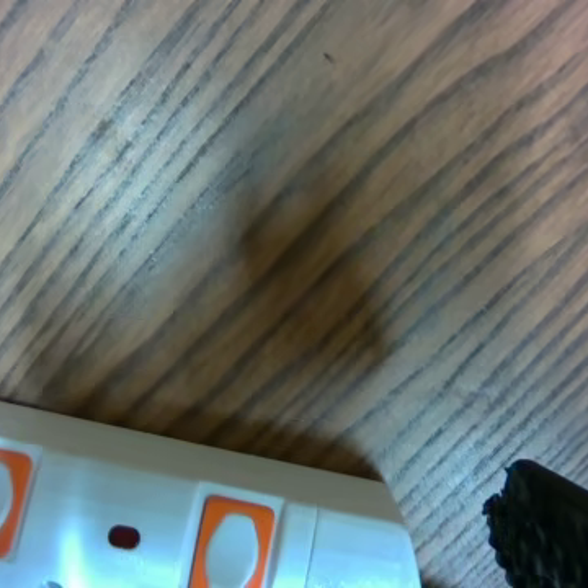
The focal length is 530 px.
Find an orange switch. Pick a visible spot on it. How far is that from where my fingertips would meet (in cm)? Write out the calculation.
Where the fingertips would meet: pixel (245, 486), depth ≈ 9.5 cm
Orange switch: pixel (236, 536), depth ≈ 11.2 cm
Forward = object depth - fingertip depth = 11.2 - 9.5 = 1.7 cm
Right of the fingertips ≈ -0.2 cm
Down from the fingertips ≈ 1.7 cm
Straight-line distance = √(forward² + right² + down²) = √(1.7² + (-0.2)² + 1.7²) = 2.4 cm
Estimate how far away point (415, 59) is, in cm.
11.6
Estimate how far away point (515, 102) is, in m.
0.117
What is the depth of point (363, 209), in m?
0.122
